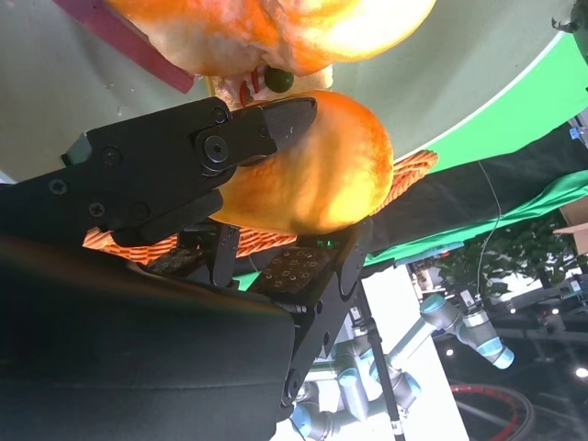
I'd like to know which is nearer the camera: the spot at pixel (156, 121) or the spot at pixel (338, 196). -> spot at pixel (156, 121)
please estimate depth for the spot at pixel (550, 338)
Give it in m. A rough figure will do. -> 4.5
Let me know the depth of the spot at pixel (278, 284). Give it in m. A rough figure will do. -> 0.1
